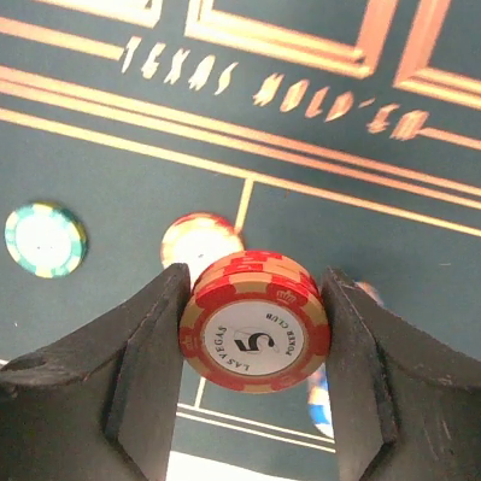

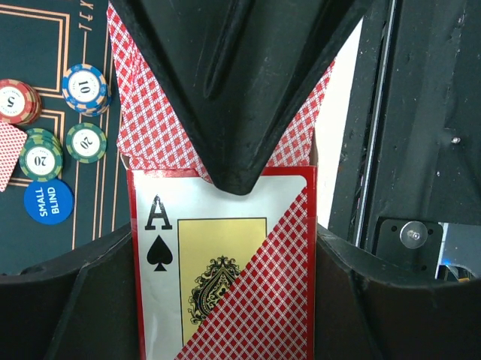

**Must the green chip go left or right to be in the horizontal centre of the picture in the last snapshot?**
right

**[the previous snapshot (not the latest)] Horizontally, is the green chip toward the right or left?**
left

